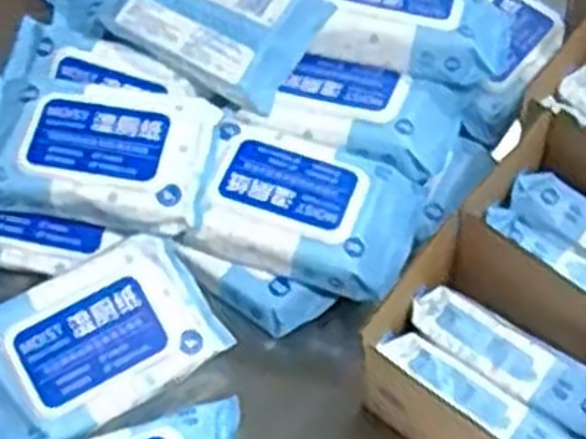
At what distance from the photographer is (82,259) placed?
30.19 inches

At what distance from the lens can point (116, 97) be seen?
782 millimetres

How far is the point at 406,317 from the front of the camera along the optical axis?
0.670 metres

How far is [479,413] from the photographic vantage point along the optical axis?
628 millimetres

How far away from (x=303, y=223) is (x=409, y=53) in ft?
0.581

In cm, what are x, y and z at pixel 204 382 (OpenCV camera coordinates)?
(-6.8, 12.5, 78.1)

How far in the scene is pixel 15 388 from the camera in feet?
2.348

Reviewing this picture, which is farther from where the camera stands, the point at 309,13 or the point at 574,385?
the point at 309,13

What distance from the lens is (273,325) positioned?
77.0 cm

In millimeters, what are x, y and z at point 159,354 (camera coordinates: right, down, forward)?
(-94, 96, 721)

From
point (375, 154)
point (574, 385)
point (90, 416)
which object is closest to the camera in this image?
point (574, 385)

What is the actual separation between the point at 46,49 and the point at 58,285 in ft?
0.734

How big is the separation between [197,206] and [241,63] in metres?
0.129

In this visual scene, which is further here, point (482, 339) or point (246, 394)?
point (246, 394)

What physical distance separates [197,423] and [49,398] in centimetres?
10.4

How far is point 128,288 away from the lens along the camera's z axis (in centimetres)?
72.9

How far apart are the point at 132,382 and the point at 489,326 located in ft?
0.828

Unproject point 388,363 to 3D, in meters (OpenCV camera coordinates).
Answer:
(0.061, 0.092, 0.642)

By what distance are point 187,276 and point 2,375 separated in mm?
147

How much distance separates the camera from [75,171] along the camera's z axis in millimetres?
730

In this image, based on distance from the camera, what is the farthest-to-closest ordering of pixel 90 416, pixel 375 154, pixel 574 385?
pixel 375 154
pixel 90 416
pixel 574 385

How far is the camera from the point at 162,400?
2.511 ft
